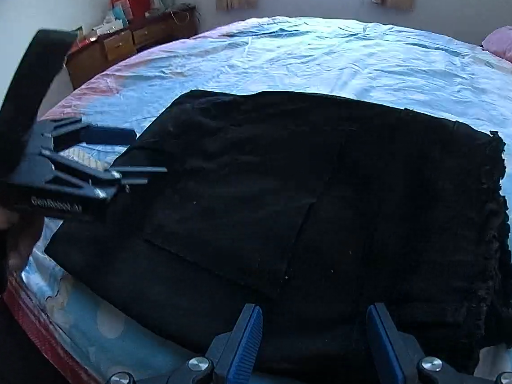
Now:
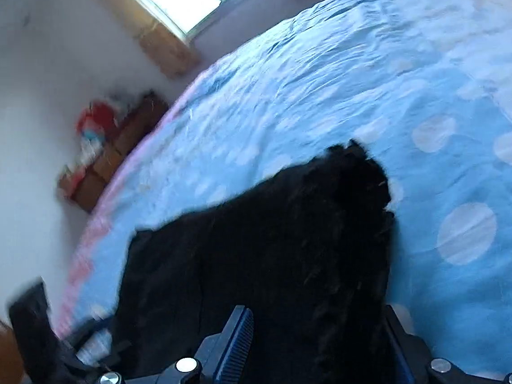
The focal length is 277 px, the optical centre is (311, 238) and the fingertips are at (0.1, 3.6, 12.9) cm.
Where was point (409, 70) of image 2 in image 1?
[484, 120]
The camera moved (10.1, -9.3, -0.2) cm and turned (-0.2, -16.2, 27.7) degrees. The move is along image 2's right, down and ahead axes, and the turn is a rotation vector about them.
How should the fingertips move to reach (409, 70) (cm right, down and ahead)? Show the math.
Same point in image 1: (484, 120)
Lens distortion: too large to triangulate
Depth: about 22.6 cm
Right of the camera: about 9.7 cm
Down from the camera: about -16.7 cm
From the fingertips = (right, down, depth) - fingertips = (9.7, -16.7, 22.6) - (0.1, 3.6, 12.9) = (9.6, -20.3, 9.7) cm
Between the fingers? no
